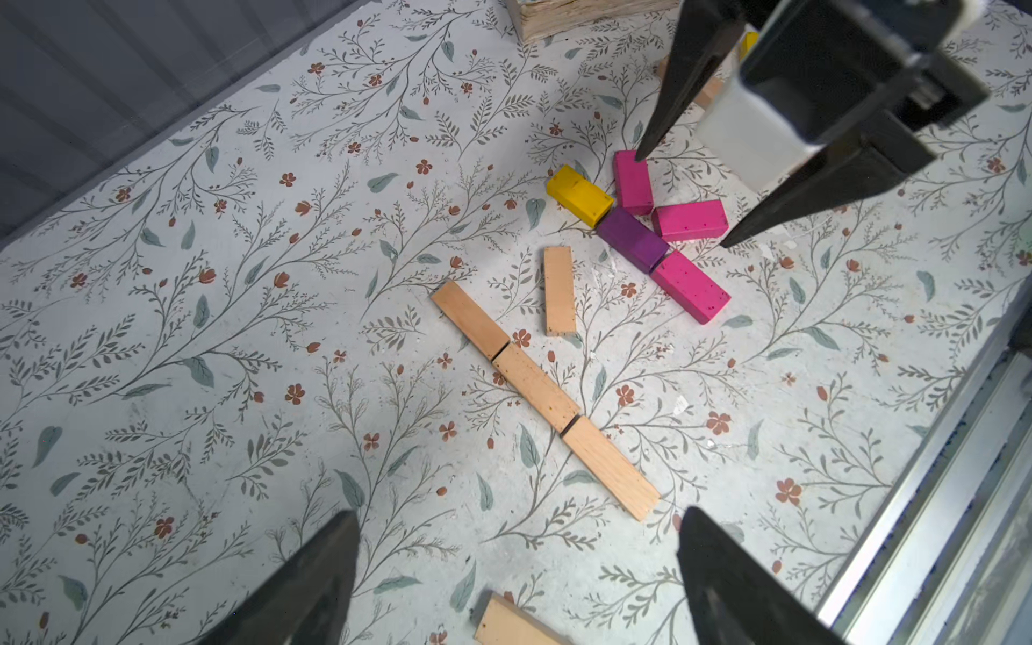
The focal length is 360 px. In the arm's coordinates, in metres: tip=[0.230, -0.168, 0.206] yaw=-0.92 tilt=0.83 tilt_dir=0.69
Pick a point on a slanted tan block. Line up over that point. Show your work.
Slanted tan block: pixel (560, 310)
Spot straight below the gripper: (529, 486)
Offset right in the picture ≈ 0.029 m
Offset up in the picture ≈ 0.127 m
Picture right, in the arm's axes = (cos(yaw), sin(yaw)) = (cos(-0.92), sin(-0.92)) = (0.606, -0.796)
Picture up, in the arm's axes = (-sin(yaw), cos(yaw)) = (0.796, 0.606)
Move = offset right * picture right + offset up * picture up = 0.029 * (0.606, -0.796) + 0.127 * (0.796, 0.606) = (0.119, 0.054) m
Target = tip + move = (0.230, -0.168) + (0.119, 0.054) = (0.349, -0.114) m
Distance to move = sqrt(0.119^2 + 0.054^2) = 0.131 m
Already lined up (within 0.02 m)? 0.131 >= 0.02, so no
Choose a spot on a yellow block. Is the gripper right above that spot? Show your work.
Yellow block: pixel (571, 189)
Spot straight below the gripper: (529, 486)
Offset right in the picture ≈ 0.045 m
Offset up in the picture ≈ 0.241 m
Picture right, in the arm's axes = (cos(yaw), sin(yaw)) = (cos(-0.92), sin(-0.92)) = (0.606, -0.796)
Picture up, in the arm's axes = (-sin(yaw), cos(yaw)) = (0.796, 0.606)
Move = offset right * picture right + offset up * picture up = 0.045 * (0.606, -0.796) + 0.241 * (0.796, 0.606) = (0.219, 0.110) m
Target = tip + move = (0.230, -0.168) + (0.219, 0.110) = (0.449, -0.058) m
Distance to move = sqrt(0.219^2 + 0.110^2) = 0.245 m
Lined up (within 0.02 m)? 0.245 >= 0.02, so no
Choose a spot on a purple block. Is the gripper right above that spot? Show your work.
Purple block: pixel (629, 236)
Spot straight below the gripper: (529, 486)
Offset right in the picture ≈ 0.093 m
Offset up in the picture ≈ 0.192 m
Picture right, in the arm's axes = (cos(yaw), sin(yaw)) = (cos(-0.92), sin(-0.92)) = (0.606, -0.796)
Picture up, in the arm's axes = (-sin(yaw), cos(yaw)) = (0.796, 0.606)
Move = offset right * picture right + offset up * picture up = 0.093 * (0.606, -0.796) + 0.192 * (0.796, 0.606) = (0.209, 0.042) m
Target = tip + move = (0.230, -0.168) + (0.209, 0.042) = (0.439, -0.126) m
Distance to move = sqrt(0.209^2 + 0.042^2) = 0.213 m
Lined up (within 0.02 m)? 0.213 >= 0.02, so no
